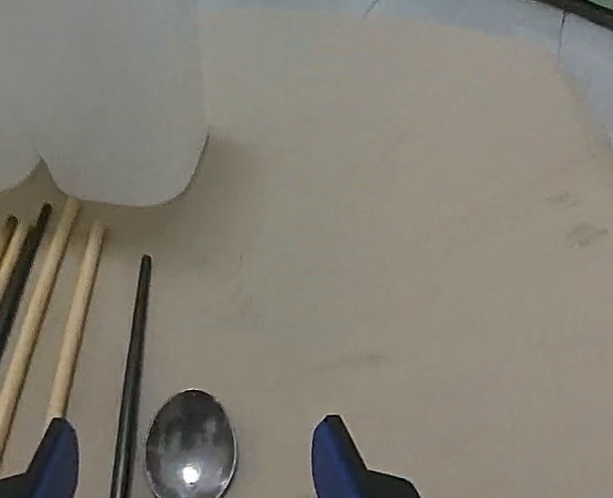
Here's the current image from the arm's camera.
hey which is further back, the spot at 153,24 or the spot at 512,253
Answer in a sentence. The spot at 512,253 is further away.
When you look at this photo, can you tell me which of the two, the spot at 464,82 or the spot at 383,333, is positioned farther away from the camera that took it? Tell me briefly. The spot at 464,82.
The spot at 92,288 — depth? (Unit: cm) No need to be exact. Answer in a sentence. That's 20 centimeters.
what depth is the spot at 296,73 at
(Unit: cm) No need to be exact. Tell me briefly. 28 centimeters.
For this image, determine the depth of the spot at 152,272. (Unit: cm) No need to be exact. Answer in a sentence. It's about 20 centimeters away.
